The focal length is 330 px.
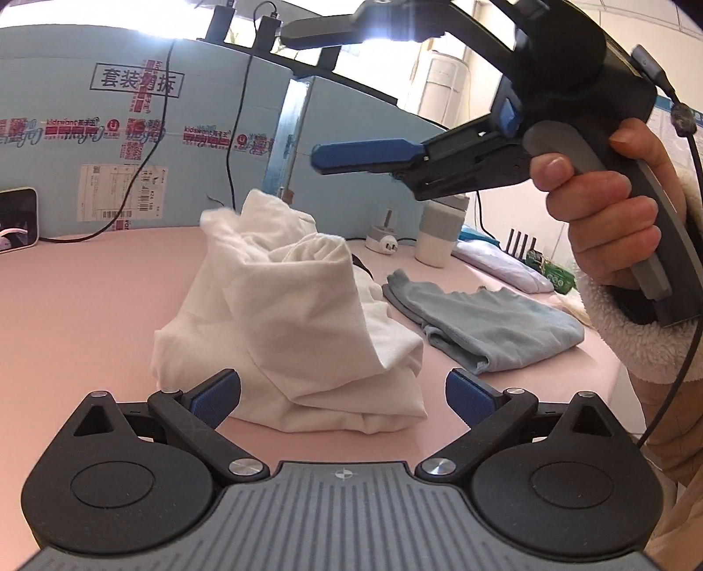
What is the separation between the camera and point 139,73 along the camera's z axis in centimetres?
28.8

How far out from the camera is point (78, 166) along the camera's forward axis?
289 mm

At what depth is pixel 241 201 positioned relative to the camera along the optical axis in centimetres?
49.6

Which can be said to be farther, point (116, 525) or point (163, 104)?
point (163, 104)

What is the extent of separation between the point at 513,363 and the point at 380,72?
2.996 meters

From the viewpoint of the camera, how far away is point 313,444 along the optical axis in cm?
17.1

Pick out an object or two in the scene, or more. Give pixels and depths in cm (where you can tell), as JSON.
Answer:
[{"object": "white garment", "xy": [298, 316]}, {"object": "pink counter", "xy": [78, 307], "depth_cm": 20.9}, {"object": "light blue garment", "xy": [488, 325], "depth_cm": 36.7}]

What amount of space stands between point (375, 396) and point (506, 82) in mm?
170

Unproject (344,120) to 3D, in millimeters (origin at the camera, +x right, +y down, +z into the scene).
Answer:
(7, -305, 523)

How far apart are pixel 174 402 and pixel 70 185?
0.393m

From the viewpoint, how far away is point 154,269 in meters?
0.307

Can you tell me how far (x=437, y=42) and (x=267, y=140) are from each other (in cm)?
270.6

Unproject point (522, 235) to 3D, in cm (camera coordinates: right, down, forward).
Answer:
(114.4, -36.4, 182.7)

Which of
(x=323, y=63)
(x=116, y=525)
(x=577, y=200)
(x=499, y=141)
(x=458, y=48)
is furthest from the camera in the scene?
(x=458, y=48)

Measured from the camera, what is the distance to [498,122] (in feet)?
0.429

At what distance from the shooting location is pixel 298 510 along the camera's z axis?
4.8 cm

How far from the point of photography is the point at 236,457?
6.5 centimetres

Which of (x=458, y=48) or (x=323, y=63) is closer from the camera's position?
(x=323, y=63)
